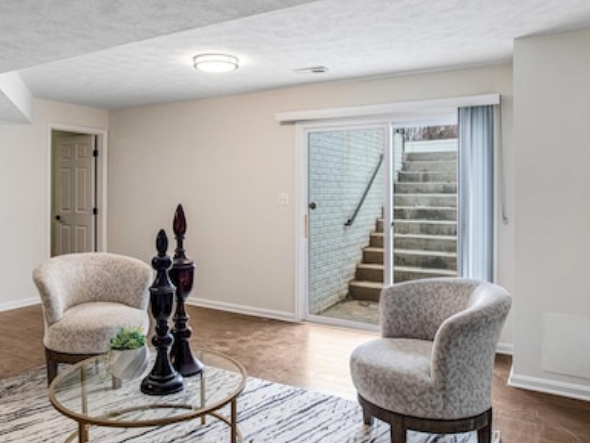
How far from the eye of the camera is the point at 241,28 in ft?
10.5

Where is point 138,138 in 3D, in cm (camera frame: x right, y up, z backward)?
(-194, 102, -599)

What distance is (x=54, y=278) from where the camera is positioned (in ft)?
10.6

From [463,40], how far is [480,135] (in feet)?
2.87

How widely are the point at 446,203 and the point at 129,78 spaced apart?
3314 mm

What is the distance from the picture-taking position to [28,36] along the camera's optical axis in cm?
243

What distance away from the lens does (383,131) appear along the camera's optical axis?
15.4 ft

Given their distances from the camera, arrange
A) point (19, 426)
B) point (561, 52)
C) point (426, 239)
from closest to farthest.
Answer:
point (19, 426)
point (561, 52)
point (426, 239)

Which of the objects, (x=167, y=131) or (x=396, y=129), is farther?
(x=167, y=131)

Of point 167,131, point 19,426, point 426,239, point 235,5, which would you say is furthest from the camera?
point 167,131

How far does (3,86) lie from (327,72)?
8.68 ft

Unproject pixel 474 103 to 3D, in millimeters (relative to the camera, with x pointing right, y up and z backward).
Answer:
(1446, 958, -4094)

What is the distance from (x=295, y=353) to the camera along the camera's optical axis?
403cm

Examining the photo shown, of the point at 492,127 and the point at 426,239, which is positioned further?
the point at 426,239

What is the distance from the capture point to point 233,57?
3853 mm

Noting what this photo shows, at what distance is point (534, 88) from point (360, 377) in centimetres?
223

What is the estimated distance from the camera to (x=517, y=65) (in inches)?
133

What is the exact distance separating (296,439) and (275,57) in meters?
2.77

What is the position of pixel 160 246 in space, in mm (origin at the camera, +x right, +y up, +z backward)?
(-686, -124, -2462)

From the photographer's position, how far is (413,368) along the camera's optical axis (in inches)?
90.3

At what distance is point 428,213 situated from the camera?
500cm

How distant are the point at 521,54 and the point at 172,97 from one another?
354cm

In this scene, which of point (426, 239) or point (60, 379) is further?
point (426, 239)
